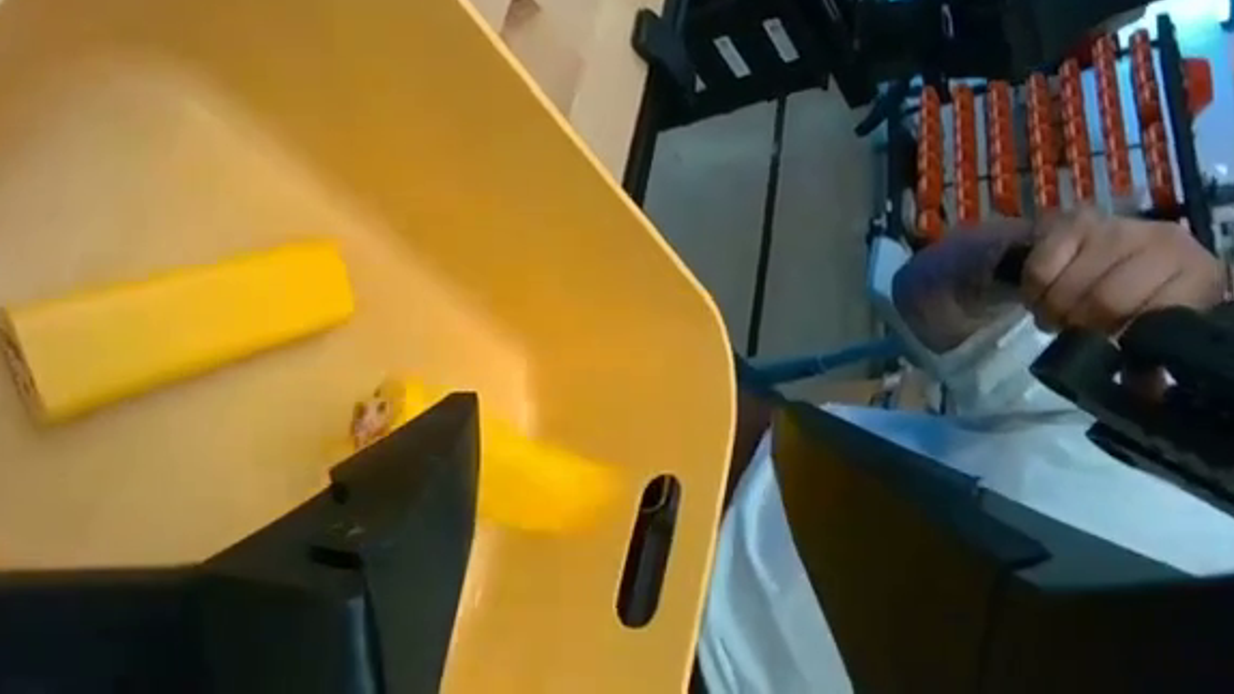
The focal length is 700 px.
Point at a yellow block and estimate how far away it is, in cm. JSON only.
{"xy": [115, 340], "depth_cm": 14.4}
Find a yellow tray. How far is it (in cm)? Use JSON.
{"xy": [181, 93], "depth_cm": 17.6}
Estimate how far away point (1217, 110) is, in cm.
263.2
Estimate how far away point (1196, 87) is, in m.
2.685
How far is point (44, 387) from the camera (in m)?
0.136
